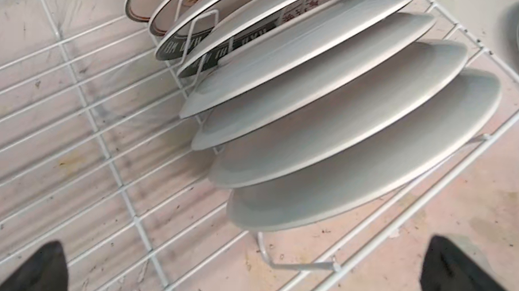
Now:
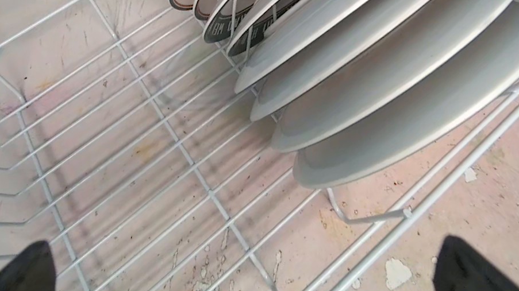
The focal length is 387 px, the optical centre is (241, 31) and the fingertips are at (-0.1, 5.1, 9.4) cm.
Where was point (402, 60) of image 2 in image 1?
[354, 113]
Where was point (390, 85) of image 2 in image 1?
[340, 136]
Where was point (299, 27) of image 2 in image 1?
[257, 62]
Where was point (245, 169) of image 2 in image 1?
[176, 198]
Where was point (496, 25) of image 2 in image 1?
[442, 94]
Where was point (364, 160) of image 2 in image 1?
[303, 209]
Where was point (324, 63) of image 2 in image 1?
[278, 103]
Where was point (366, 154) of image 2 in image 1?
[306, 202]
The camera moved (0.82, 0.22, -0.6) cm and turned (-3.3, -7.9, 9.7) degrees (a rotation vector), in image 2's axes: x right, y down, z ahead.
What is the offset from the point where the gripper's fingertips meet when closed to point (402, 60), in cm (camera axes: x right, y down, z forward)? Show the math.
Match in image 1: (354, 113)
Lens distortion: small
With the camera's turn undone = (354, 113) rotated by (3.3, 7.9, -9.7) degrees = (424, 68)
Shift in x = 424 − 402 = 22 px
Pixels from centre = 424 − 241 = 183 px
Depth = (focal length × move right − pixels from centre × move ahead) / shift = (387 × 0.82 − 183 × (-0.6)) / 22 = (317.34 − (-109.8)) / 22 = 427.14 / 22 = 19.4 cm
Right of the camera = (x − centre x) × depth / focal length = (402 − 241) × 19.4 / 387 = 8.1 cm
Down from the camera = (y − centre y) × depth / focal length = (60 − 31) × 19.4 / 387 = 1.5 cm
Offset = (right, down, depth) − fingertips = (8.1, 1.5, 19.4) − (-0.1, 5.1, 9.4) = (8.2, -3.6, 10.0) cm
Between the fingers? no
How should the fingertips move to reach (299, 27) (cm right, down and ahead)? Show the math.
Match in image 1: (257, 62)
Lens distortion: small
With the camera's turn undone = (257, 62) rotated by (3.3, 7.9, -9.7) degrees = (314, 32)
Shift in x = 314 − 299 = 15 px
Pixels from centre = 314 − 241 = 73 px
Depth = (focal length × move right − pixels from centre × move ahead) / shift = (387 × 0.82 − 73 × (-0.6)) / 15 = (317.34 − (-43.8)) / 15 = 361.14 / 15 = 24.1 cm
Right of the camera = (x − centre x) × depth / focal length = (299 − 241) × 24.1 / 387 = 3.6 cm
Down from the camera = (y − centre y) × depth / focal length = (27 − 31) × 24.1 / 387 = -0.2 cm
Offset = (right, down, depth) − fingertips = (3.6, -0.2, 24.1) − (-0.1, 5.1, 9.4) = (3.7, -5.3, 14.7) cm
Between the fingers? no
